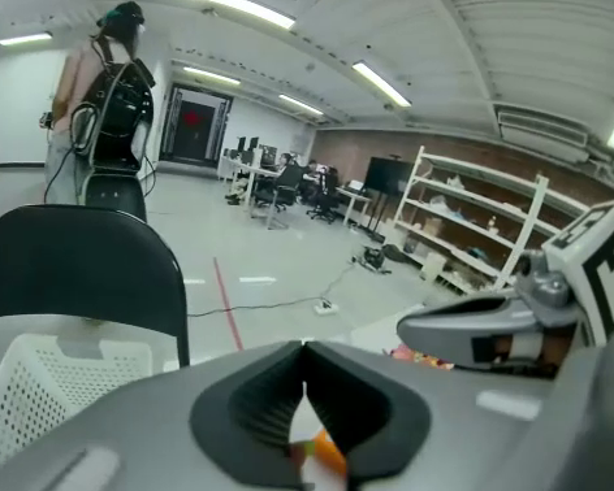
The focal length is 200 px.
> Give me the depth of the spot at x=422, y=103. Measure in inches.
Approx. 112.6 inches.
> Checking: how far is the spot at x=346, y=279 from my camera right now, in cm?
Approx. 200.6 centimetres.
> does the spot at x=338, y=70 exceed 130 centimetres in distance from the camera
Yes.
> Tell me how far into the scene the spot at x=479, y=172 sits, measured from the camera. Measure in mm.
Approx. 2345 millimetres.
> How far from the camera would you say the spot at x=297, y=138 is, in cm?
Approx. 544.8 centimetres.
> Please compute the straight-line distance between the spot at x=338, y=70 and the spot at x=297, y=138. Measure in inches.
Approx. 121.9 inches.
